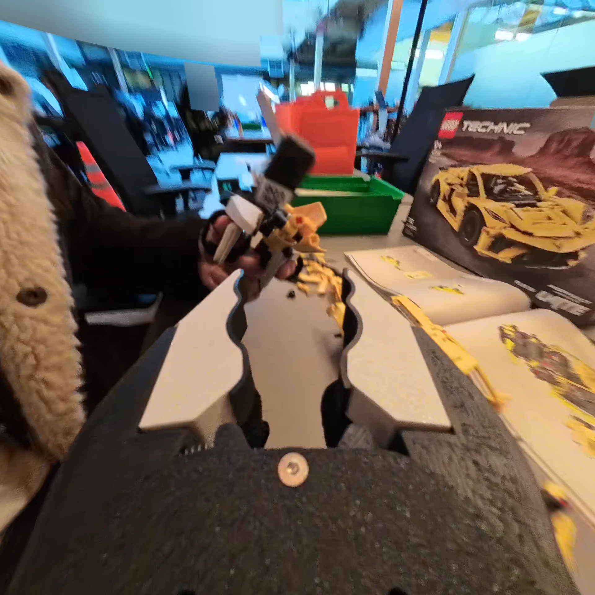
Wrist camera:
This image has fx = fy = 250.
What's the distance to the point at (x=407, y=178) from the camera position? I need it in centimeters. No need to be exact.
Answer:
It's roughly 119 cm from the lens.
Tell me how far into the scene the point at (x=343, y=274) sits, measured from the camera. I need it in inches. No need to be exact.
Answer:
About 5 in from the camera.
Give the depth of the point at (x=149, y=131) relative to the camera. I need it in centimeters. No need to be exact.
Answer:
Around 380 cm.
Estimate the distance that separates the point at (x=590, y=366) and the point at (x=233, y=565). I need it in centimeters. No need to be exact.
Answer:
roughly 45 cm
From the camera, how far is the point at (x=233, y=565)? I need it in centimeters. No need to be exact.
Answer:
It's 4 cm away.
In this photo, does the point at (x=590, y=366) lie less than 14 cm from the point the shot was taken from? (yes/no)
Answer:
No.
